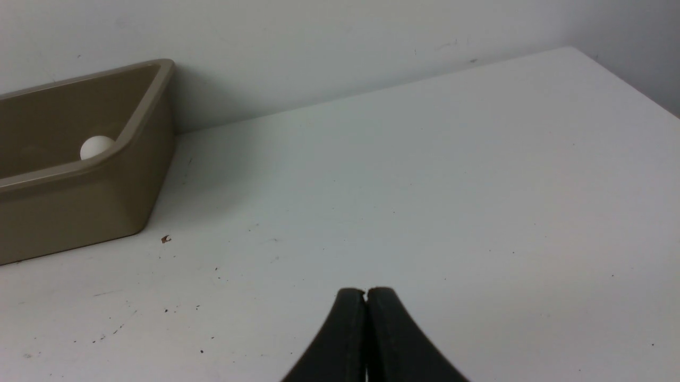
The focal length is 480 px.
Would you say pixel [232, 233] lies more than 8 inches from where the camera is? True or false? True
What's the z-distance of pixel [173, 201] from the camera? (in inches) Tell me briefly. Roughly 18.2 inches from the viewpoint.
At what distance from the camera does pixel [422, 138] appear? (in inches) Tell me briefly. Its depth is about 18.4 inches.
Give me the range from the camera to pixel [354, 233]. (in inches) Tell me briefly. Somewhere near 14.8 inches.
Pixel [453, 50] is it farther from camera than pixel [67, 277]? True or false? True
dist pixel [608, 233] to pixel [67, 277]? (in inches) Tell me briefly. I get 16.3 inches.
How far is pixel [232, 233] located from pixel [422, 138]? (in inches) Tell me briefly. Looks like 7.9 inches.
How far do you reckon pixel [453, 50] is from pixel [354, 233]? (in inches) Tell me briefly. Around 11.9 inches.
